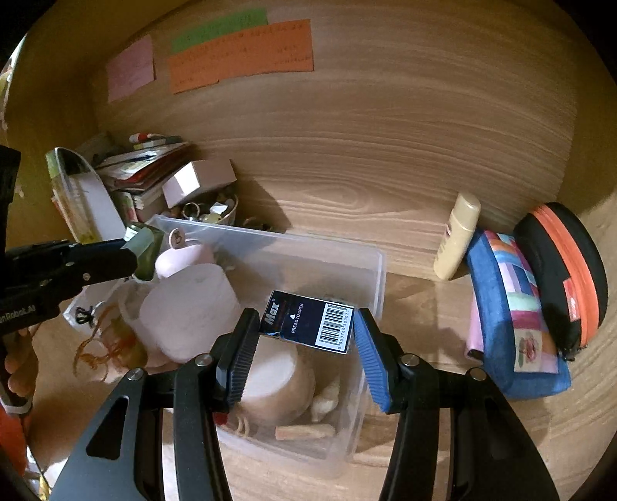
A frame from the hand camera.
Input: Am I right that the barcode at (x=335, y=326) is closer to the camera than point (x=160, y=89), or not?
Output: Yes
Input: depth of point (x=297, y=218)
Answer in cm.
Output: 32.0 centimeters
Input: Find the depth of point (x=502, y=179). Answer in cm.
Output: 18.9 centimeters
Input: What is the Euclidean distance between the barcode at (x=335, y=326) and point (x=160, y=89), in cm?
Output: 37.9 centimeters
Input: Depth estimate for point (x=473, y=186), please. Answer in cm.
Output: 21.1 centimeters
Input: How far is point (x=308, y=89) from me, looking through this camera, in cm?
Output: 20.7 centimeters
